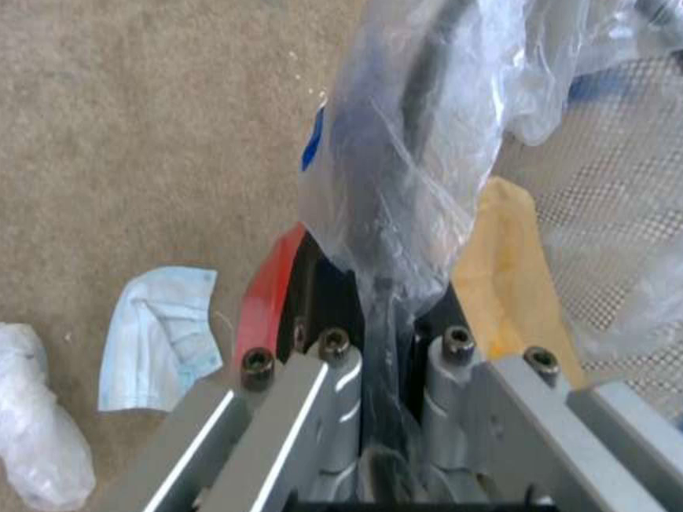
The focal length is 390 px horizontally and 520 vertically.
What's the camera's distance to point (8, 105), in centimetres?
37.1 cm.

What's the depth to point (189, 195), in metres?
0.424 m.

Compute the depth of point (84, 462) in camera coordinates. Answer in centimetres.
32.7 cm.

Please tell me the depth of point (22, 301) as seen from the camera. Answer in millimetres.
354 mm.

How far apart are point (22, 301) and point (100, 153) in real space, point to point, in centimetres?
13.0 cm.

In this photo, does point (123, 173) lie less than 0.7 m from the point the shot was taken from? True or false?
True.

